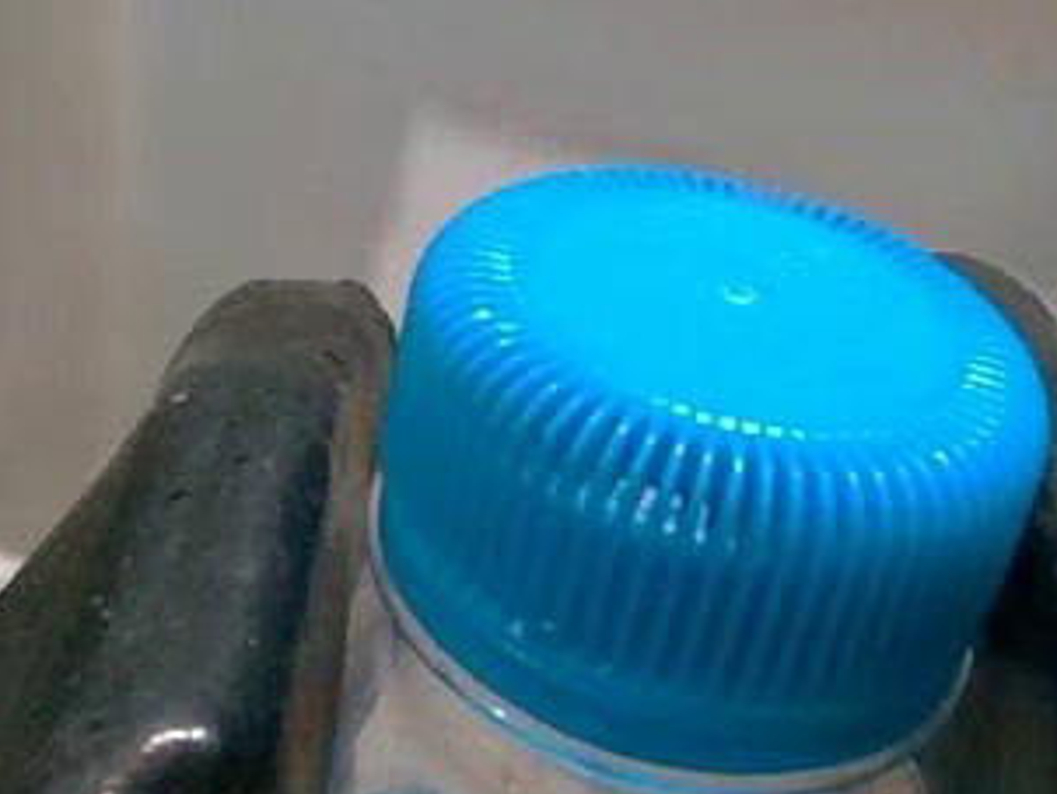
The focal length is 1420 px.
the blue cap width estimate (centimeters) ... 3.0
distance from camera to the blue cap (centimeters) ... 6.1
